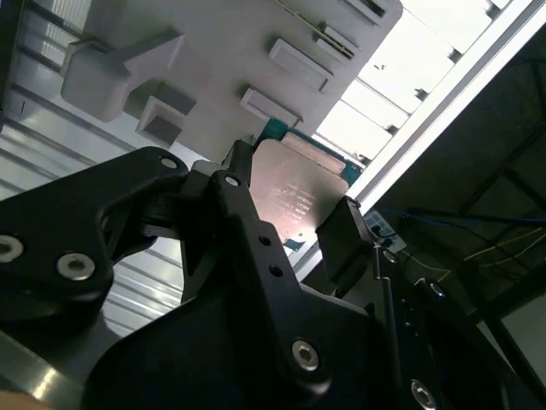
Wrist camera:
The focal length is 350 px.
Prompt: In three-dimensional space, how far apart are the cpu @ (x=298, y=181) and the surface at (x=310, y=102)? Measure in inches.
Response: 7.6 inches

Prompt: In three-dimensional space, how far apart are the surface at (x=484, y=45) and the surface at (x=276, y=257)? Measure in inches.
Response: 12.4 inches

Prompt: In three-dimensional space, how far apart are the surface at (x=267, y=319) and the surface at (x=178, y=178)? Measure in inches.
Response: 2.1 inches

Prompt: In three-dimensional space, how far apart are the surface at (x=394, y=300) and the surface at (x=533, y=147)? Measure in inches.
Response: 55.4 inches

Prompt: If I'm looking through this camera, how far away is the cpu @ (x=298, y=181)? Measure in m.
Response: 0.143 meters

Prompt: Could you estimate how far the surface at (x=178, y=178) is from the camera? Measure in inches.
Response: 4.0 inches

